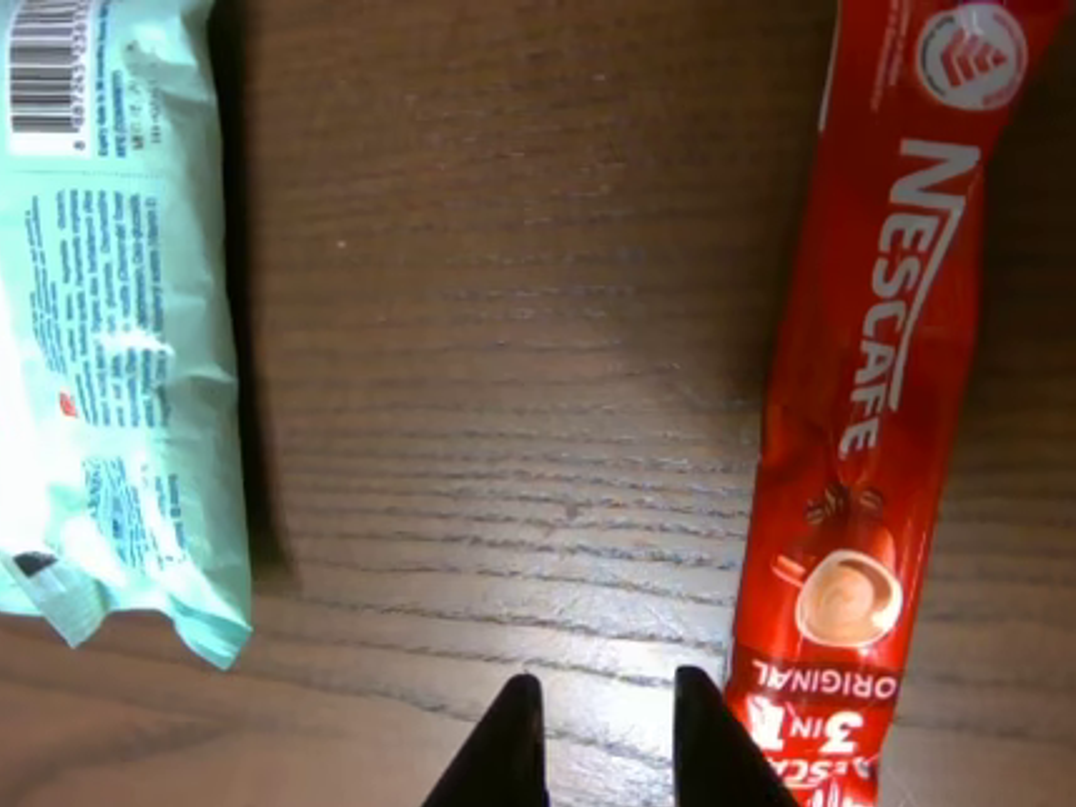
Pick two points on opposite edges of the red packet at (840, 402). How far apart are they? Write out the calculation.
Physical size ≈ 2.8 cm
Edges: (770, 386), (951, 428)
Size in pixels = √((951 − 770)² + (428 − 386)²) = 186 px
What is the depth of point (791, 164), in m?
0.130
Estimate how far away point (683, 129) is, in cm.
13.3
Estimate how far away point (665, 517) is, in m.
0.147
